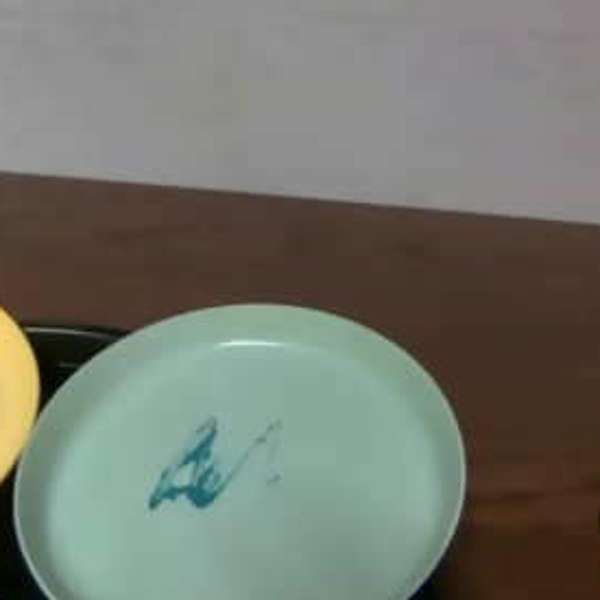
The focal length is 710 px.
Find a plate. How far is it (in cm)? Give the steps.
Location: (241, 476)
Opposite edges: (16, 488), (463, 488)
Span in pixels = 463 − 16 = 447 px
Actual span ≈ 19.0 cm
Depth = focal length × actual span ÷ span in pixels = 710 × 19.0 ÷ 447 = 30.2 cm
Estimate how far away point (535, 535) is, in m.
0.326
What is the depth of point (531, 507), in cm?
34.3
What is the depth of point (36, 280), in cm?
49.2
